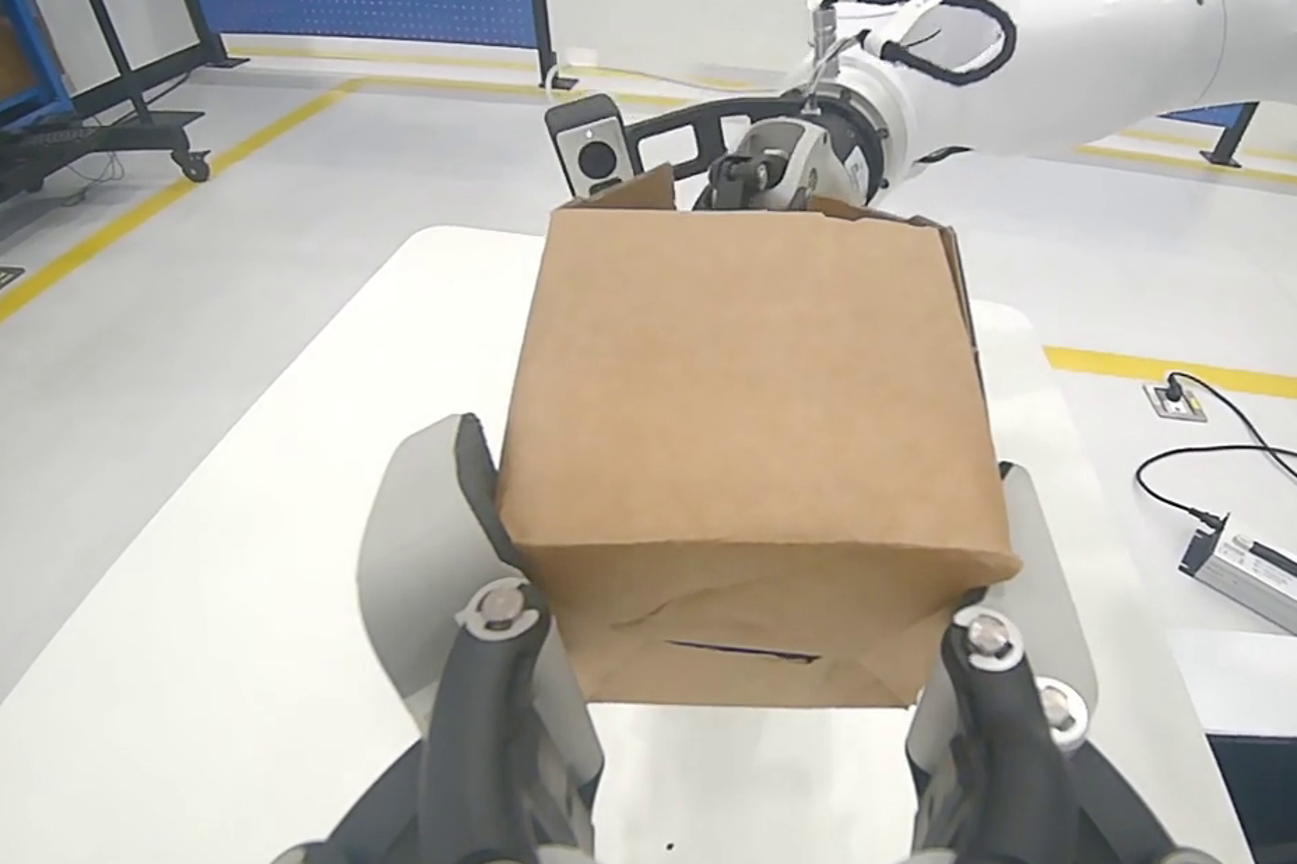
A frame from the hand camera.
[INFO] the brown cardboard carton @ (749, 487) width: 3.0 in
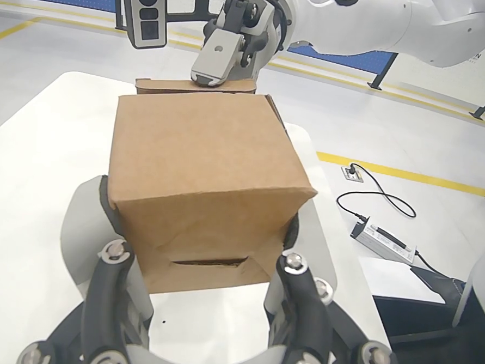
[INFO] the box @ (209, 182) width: 2.9 in
